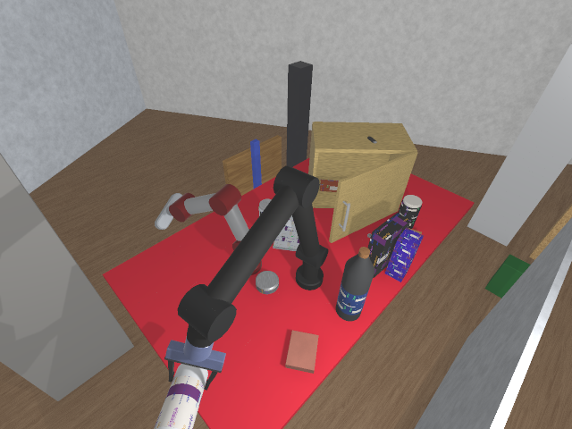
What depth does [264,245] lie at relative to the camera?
0.672m

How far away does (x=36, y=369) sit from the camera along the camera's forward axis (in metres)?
1.488

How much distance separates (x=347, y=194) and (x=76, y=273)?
1232 mm

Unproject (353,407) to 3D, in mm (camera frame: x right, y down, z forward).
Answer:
(365, 1042, 1691)

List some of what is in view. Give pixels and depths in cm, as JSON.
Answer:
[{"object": "box", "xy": [302, 351], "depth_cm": 95.4}, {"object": "bottle", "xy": [182, 399], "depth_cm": 67.1}, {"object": "can", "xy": [267, 282], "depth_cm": 112.4}]

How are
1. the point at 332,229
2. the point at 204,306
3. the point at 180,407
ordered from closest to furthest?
the point at 204,306 < the point at 180,407 < the point at 332,229

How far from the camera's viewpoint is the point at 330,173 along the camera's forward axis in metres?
1.633

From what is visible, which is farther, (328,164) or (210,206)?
(328,164)

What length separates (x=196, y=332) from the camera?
0.613 m

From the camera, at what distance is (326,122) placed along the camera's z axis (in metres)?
1.434

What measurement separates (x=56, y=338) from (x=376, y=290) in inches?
58.80

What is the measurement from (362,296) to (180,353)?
21.47 inches

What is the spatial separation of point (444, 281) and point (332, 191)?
1.351 meters

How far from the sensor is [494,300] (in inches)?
86.22

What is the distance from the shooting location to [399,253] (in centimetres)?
110.3

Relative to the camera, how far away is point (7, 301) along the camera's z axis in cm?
123.7

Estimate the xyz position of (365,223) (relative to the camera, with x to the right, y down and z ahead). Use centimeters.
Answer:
(35.2, 4.1, 137.6)

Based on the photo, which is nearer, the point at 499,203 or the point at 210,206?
the point at 210,206
